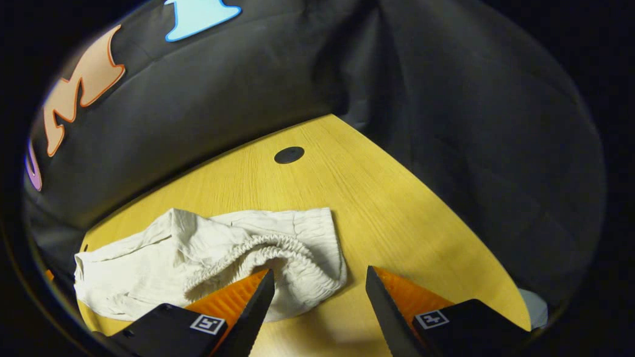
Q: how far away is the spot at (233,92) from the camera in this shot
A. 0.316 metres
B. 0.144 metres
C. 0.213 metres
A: A. 0.316 metres
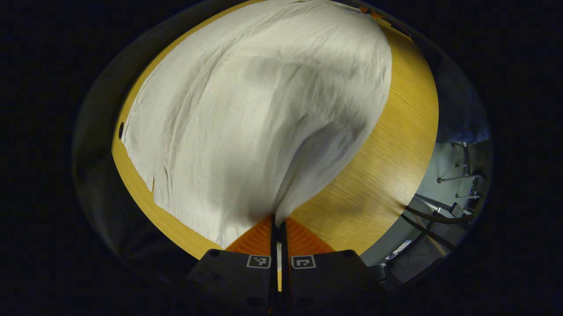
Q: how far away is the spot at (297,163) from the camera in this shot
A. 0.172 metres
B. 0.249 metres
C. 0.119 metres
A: C. 0.119 metres
